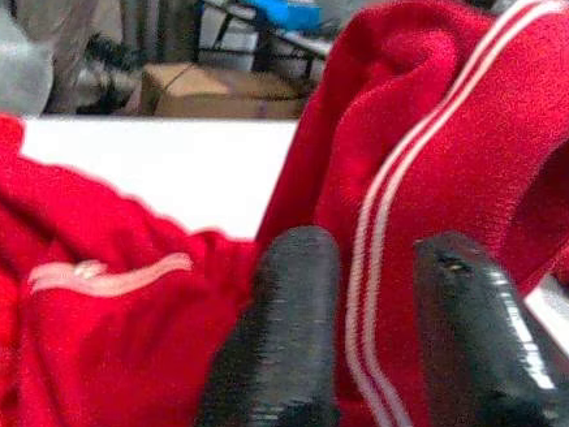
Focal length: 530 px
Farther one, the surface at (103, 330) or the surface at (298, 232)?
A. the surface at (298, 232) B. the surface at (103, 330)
B

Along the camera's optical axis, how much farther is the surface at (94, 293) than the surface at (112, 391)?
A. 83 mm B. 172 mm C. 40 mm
C

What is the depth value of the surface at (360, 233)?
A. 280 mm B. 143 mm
B

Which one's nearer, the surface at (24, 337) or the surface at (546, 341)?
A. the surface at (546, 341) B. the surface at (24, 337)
A

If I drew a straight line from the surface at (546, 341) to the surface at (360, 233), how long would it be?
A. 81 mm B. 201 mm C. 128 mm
A

